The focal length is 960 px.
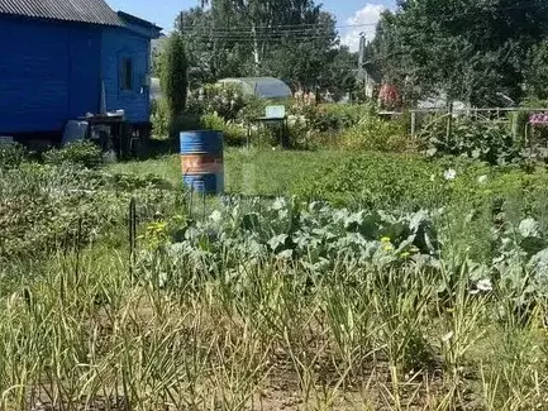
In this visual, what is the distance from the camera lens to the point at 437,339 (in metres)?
4.00

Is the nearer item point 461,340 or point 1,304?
point 461,340

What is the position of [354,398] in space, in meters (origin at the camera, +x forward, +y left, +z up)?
(3.81, -0.31, -0.75)

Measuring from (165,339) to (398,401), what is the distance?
38.8 inches

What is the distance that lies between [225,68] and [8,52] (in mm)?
25631

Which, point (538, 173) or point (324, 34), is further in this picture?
point (324, 34)

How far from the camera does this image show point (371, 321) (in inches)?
154

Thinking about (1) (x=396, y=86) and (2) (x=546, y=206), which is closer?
(2) (x=546, y=206)

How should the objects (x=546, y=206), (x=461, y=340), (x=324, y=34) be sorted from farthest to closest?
(x=324, y=34) → (x=546, y=206) → (x=461, y=340)

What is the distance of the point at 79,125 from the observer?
17.3 meters

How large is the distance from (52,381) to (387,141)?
46.2ft

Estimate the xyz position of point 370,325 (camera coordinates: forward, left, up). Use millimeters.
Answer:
(3879, -373, -475)

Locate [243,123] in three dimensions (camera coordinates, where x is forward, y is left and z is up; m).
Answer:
(22.84, 0.74, 1.96)

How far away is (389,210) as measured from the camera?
20.3 feet

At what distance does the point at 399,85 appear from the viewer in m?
30.7

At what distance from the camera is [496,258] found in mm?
4907

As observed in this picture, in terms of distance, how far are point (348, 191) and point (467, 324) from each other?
4727 mm

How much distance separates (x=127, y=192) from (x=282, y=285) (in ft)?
21.0

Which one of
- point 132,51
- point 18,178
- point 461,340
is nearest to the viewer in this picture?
point 461,340

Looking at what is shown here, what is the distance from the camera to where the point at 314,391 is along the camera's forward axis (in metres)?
3.52

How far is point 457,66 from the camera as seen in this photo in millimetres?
26549

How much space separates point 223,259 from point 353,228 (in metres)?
1.01

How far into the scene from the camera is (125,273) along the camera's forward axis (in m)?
4.55
